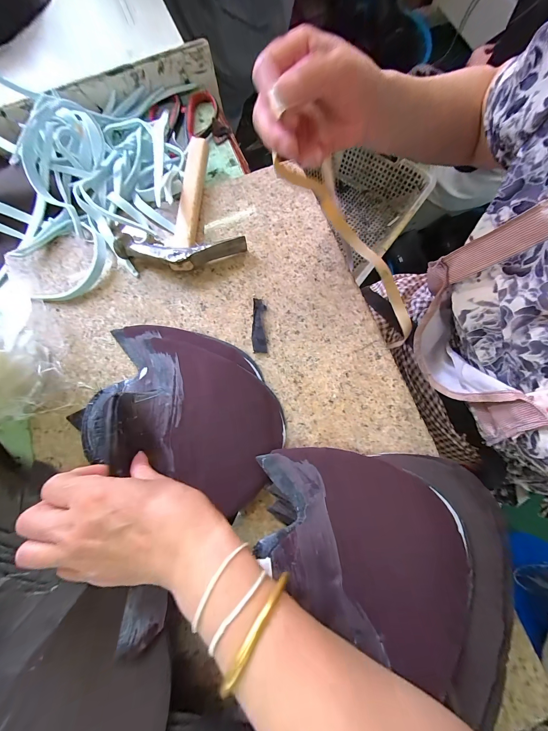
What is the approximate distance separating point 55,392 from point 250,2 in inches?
37.96

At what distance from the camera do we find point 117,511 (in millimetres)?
172

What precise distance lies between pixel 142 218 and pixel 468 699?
1.716 ft

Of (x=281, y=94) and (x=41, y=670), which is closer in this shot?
(x=281, y=94)

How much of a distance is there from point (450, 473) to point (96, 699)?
31.5 cm

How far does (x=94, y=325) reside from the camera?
301 mm

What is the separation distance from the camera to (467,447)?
13.47 inches

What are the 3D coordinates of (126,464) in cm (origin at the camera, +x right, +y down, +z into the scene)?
(-13.0, 8.5, 23.9)

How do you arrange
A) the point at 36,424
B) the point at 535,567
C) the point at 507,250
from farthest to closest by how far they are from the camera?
the point at 535,567
the point at 36,424
the point at 507,250

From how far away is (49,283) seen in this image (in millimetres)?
312

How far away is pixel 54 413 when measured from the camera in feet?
0.93

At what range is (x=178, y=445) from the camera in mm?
260

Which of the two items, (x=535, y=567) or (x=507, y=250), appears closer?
(x=507, y=250)

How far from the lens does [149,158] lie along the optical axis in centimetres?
34.8

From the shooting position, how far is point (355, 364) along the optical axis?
0.925 feet

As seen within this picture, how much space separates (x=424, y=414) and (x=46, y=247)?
0.53m

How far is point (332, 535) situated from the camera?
232 millimetres

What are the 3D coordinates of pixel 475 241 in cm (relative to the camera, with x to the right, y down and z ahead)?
(15.3, -9.6, 19.4)

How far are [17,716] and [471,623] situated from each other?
1.082 ft

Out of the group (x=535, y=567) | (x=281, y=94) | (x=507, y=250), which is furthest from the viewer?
(x=535, y=567)

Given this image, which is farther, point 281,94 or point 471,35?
point 471,35

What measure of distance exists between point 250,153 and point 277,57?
111.7 centimetres

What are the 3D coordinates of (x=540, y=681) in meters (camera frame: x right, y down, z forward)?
(0.218, 0.256, 0.234)
